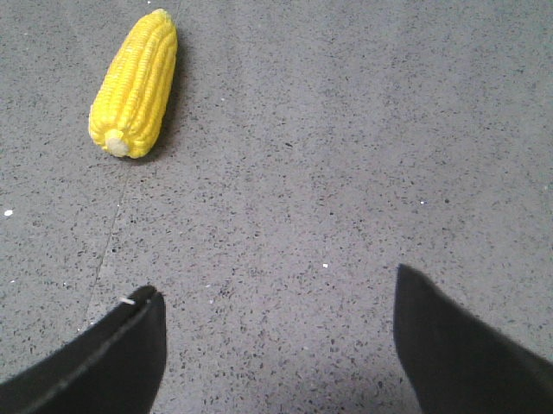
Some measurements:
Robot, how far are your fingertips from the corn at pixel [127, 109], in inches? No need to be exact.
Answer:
9
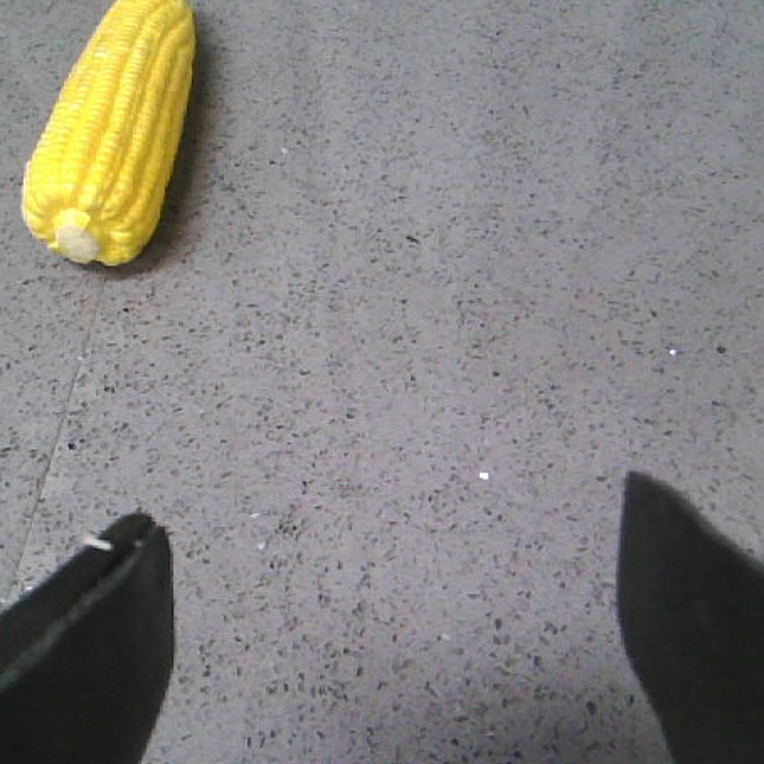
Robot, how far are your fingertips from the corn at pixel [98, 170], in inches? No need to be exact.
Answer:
9
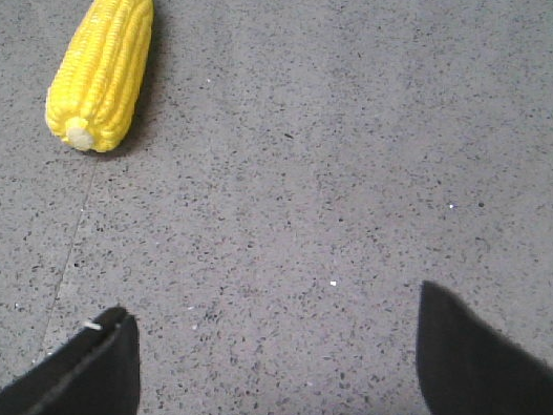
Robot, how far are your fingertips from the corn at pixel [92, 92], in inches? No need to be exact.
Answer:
9
